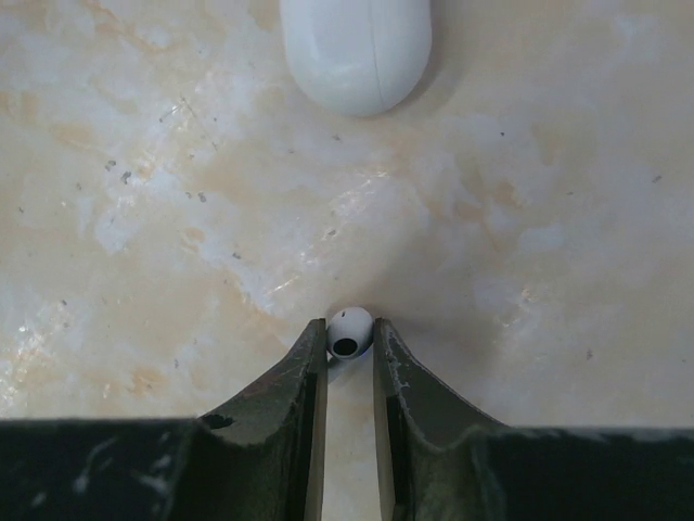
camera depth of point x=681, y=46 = 12 cm
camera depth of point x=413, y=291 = 15 cm
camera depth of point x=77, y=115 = 16 cm
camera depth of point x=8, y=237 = 18 cm
